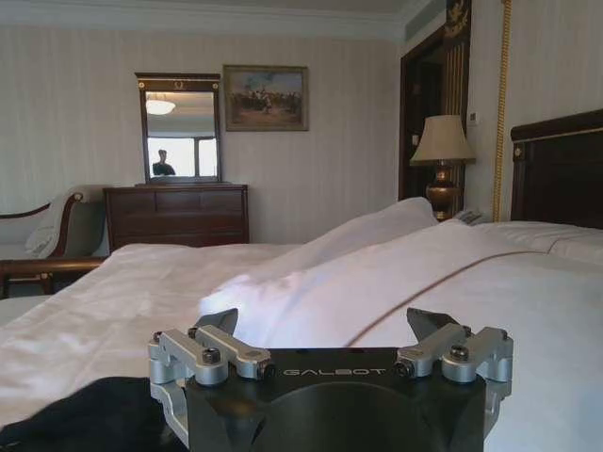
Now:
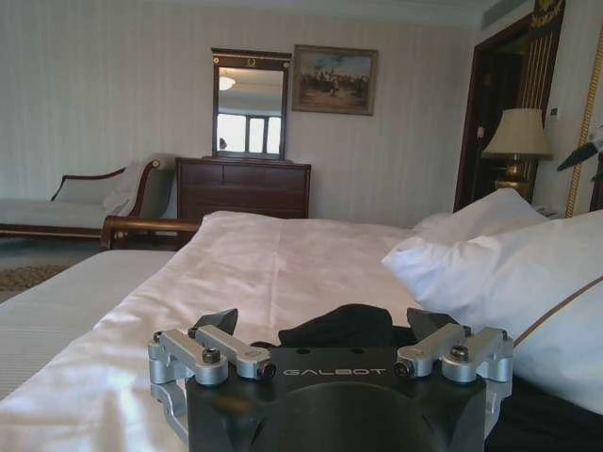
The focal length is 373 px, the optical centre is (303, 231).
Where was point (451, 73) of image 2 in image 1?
[382, 85]
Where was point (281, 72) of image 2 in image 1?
[211, 94]
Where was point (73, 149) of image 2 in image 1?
out of view
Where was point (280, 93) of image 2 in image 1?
[212, 114]
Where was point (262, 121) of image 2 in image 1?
[196, 143]
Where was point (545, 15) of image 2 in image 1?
[456, 26]
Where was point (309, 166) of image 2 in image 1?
[245, 186]
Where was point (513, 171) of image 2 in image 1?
[442, 177]
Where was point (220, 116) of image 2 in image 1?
[150, 142]
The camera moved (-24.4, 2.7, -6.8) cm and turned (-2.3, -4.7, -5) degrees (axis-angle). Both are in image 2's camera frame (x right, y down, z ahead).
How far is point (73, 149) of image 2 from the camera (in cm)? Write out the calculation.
Match in image 1: out of view, so can't triangulate
Depth ≈ 351.6 cm
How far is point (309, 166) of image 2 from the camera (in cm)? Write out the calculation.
Match in image 1: (245, 186)
Lens distortion: small
Corrected for the turn = (245, 186) rotated by (2.3, 4.7, 5) degrees = (280, 168)
Parallax in x = 280 - 309 = -29 px
Pixels from centre = 280 - 303 = -23 px
Depth = (focal length * move right - pixels from centre * move ahead) / parallax = (373 * (-24.4) - (-23) * (-6.8)) / (-29) = (-9101.2 - 156.4) / (-29) = -9257.6 / (-29) = 319.2 cm
